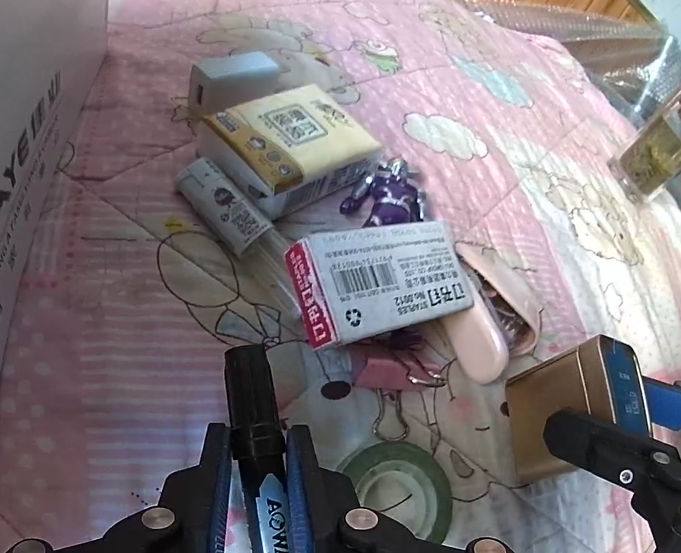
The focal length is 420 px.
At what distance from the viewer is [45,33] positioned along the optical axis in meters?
0.10

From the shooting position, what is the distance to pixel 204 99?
0.19 m

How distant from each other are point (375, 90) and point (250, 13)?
12.6cm

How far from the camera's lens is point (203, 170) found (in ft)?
0.56

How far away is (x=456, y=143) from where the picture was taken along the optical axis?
280mm

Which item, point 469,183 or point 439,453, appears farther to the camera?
point 469,183

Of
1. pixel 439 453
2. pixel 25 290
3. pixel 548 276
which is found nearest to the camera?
pixel 25 290

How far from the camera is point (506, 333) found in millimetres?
177

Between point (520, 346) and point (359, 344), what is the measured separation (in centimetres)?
8.1

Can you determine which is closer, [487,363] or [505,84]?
[487,363]

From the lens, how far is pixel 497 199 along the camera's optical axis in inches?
10.34

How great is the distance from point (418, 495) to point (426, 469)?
11mm

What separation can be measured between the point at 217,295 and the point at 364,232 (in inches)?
2.35

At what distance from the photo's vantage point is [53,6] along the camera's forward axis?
0.10 metres

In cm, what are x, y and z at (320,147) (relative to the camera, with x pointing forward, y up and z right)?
(18.4, 5.8, -0.7)

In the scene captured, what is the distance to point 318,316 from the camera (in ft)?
0.44

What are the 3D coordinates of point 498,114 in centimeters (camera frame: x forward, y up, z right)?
(34.3, 14.5, 14.6)
